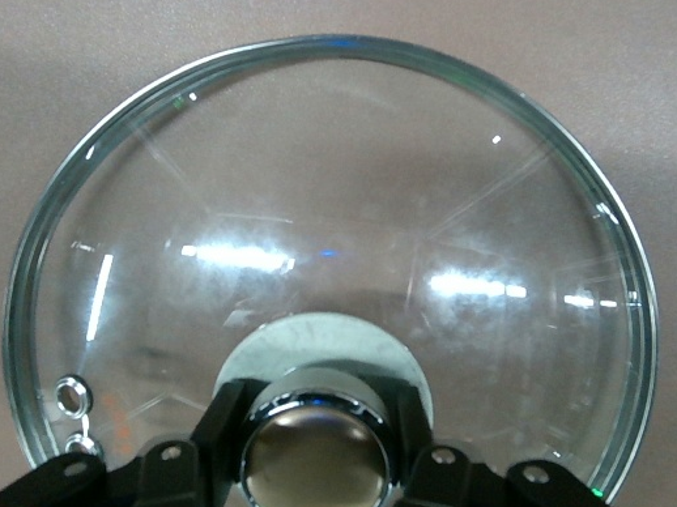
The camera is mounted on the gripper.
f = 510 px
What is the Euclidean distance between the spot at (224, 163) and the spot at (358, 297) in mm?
71 millimeters
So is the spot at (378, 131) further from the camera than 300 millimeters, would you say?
nope
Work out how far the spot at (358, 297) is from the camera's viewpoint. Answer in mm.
196 millimeters
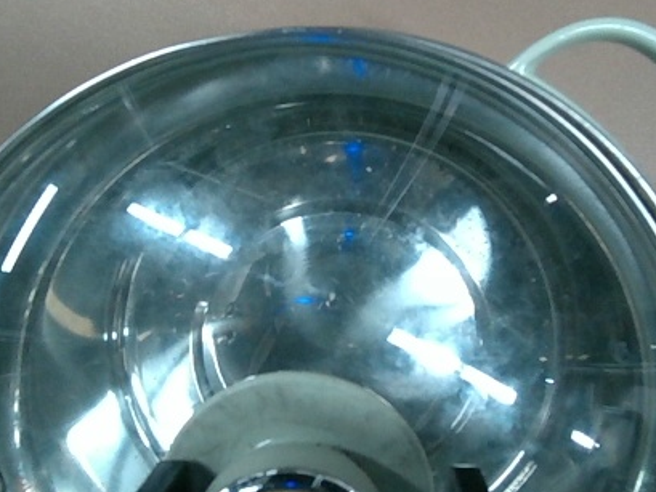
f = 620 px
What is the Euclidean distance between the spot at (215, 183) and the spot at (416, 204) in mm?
69 millimeters
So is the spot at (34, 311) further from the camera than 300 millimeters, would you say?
nope
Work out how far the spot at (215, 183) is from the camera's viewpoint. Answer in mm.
209 millimeters
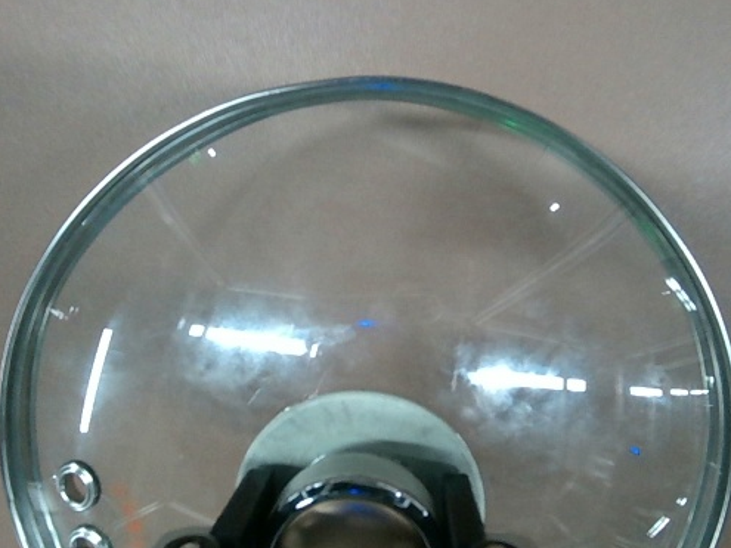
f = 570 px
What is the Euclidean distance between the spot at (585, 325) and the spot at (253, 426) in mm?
144 millimeters
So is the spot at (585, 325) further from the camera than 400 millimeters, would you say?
nope
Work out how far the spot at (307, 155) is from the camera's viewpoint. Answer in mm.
237 millimeters
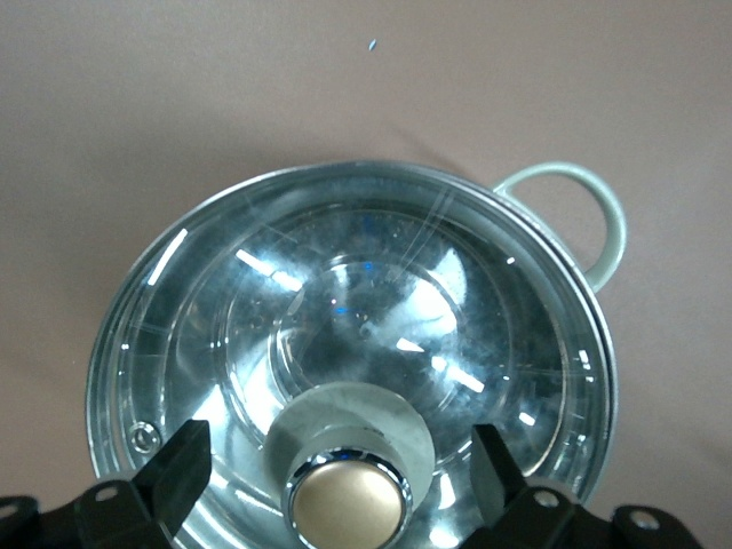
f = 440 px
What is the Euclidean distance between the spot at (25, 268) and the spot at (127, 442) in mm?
215 millimeters
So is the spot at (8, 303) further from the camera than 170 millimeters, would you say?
yep
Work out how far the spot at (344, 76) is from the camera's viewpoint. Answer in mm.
308 millimeters
